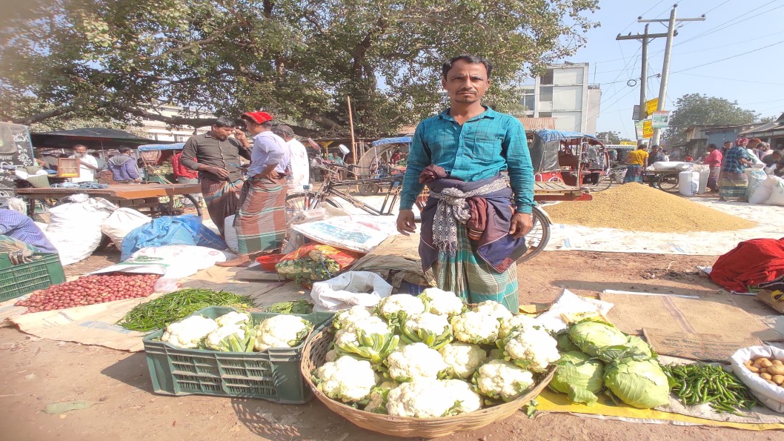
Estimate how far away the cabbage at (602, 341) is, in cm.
192.4
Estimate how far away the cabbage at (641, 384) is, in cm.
180.2
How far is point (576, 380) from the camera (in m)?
1.859
